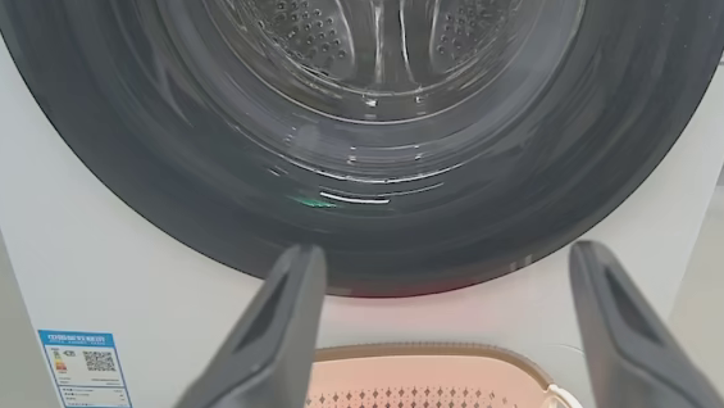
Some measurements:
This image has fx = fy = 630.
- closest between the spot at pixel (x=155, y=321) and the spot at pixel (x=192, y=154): The spot at pixel (x=192, y=154).
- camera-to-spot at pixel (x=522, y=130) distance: 430 mm.
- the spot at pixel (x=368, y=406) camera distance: 576 mm.
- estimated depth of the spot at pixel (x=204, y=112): 428 mm.
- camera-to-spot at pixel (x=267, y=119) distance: 455 mm.
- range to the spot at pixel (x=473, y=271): 461 mm.
